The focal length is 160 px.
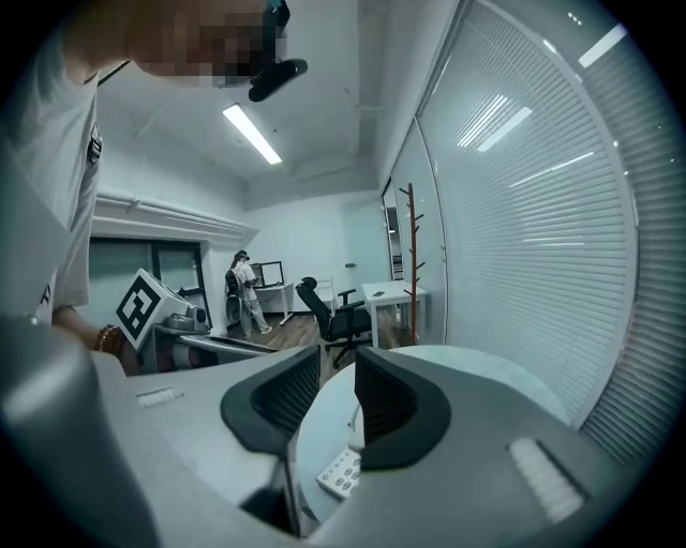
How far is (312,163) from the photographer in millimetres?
3252

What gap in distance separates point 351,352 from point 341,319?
1.463 feet

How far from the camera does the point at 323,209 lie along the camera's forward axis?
10.874 feet

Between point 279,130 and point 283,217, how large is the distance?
1793 mm

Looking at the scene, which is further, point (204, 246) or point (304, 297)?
point (204, 246)

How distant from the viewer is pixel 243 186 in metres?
3.45

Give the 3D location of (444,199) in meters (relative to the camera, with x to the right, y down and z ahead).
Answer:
(0.766, -0.520, 1.024)

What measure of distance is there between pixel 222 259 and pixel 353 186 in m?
3.15

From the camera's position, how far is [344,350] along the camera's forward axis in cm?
172.1

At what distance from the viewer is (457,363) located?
52.1cm

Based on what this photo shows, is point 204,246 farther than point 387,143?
Yes

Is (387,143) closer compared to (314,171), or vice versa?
(387,143)

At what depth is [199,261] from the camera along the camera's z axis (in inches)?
103.28

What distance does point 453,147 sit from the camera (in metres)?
0.76

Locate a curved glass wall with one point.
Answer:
[536, 214]

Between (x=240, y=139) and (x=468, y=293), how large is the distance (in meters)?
3.08

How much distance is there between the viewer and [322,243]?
3.37 meters

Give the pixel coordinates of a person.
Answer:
(249,289)

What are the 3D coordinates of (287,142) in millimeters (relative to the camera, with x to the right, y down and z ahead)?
(-1009, -2406, 2516)

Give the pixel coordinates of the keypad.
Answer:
(341, 471)
